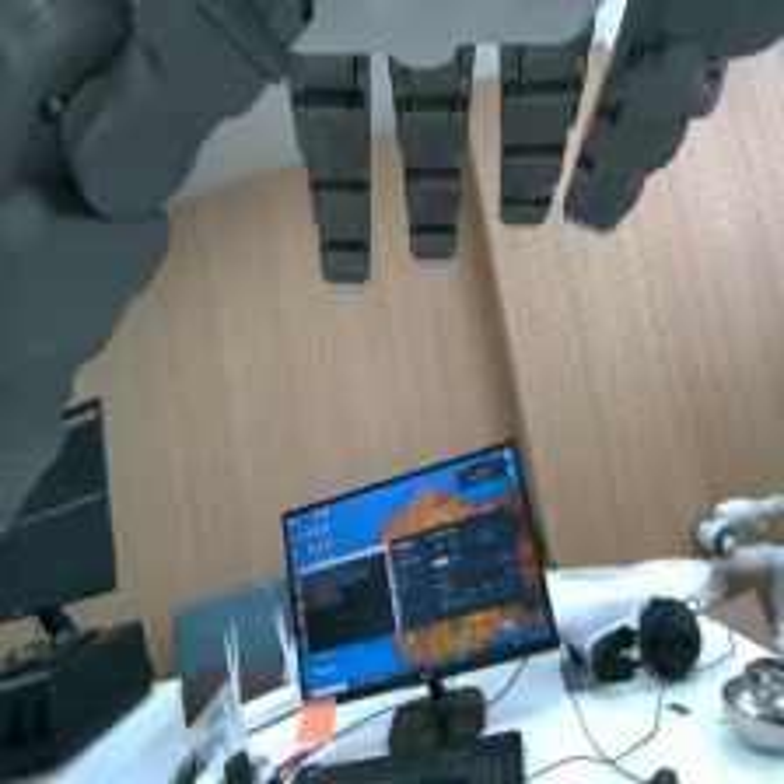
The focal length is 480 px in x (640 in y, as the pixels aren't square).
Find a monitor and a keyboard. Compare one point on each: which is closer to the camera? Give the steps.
Monitor: pixel (432, 572), depth: about 101.6 cm
Keyboard: pixel (495, 757), depth: about 81.9 cm
Depths: 81.9 < 101.6
Closer: keyboard
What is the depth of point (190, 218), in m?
3.01
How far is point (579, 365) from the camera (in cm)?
252.8
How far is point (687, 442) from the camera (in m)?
2.48
